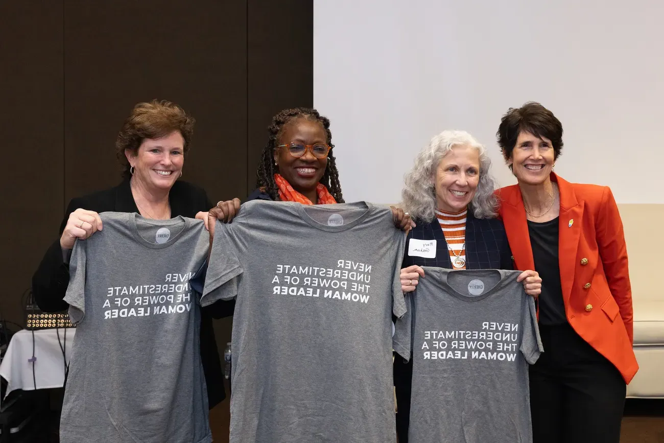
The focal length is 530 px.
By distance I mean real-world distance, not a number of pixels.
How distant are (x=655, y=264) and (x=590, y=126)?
1.10 meters

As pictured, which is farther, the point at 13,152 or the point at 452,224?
the point at 13,152

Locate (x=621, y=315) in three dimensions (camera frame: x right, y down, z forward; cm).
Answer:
(116, 37, 213)

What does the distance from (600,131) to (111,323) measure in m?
3.48

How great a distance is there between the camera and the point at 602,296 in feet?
6.67

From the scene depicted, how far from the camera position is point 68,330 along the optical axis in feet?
9.86

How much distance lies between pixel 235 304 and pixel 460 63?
266 cm

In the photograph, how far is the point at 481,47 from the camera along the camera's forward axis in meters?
3.71

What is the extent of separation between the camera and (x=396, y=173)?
375cm

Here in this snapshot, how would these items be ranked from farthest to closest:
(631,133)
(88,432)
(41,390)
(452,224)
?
(631,133), (41,390), (452,224), (88,432)

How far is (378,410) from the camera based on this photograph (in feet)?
5.80

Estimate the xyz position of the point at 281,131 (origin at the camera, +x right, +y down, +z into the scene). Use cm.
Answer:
(-20, -36, 210)

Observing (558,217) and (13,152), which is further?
(13,152)

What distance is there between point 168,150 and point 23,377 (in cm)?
177

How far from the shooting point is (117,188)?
6.87ft

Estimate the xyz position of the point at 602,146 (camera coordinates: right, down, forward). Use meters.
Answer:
(1.95, -0.54, 3.83)

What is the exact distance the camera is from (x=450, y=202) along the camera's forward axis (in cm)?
204

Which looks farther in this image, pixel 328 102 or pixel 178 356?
pixel 328 102

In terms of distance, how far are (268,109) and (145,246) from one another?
8.05 ft

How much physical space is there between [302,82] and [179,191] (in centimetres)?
218

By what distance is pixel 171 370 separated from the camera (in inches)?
72.4

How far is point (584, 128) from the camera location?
3812 millimetres

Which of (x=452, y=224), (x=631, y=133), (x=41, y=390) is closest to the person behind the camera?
(x=452, y=224)
